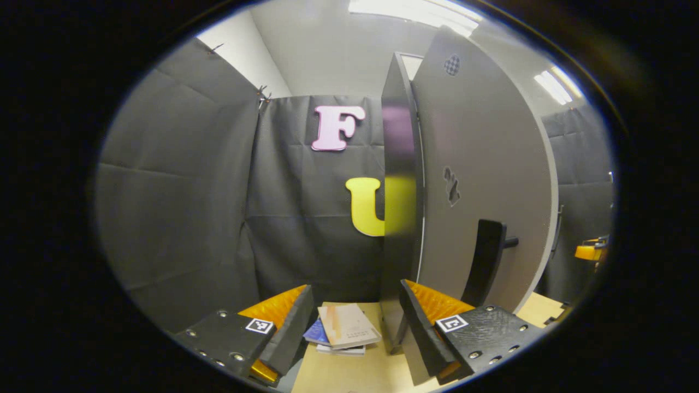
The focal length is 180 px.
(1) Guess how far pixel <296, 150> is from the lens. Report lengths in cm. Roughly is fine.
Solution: 90 centimeters.
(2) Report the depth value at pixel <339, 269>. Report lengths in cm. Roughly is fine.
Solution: 88 centimeters.
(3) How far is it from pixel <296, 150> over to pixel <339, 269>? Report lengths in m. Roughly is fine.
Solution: 0.78 meters.
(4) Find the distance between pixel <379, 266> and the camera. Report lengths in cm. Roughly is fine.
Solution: 86 centimeters.
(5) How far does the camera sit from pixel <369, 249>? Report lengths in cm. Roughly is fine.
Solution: 87 centimeters.
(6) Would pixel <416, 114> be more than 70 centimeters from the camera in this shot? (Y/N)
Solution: N.
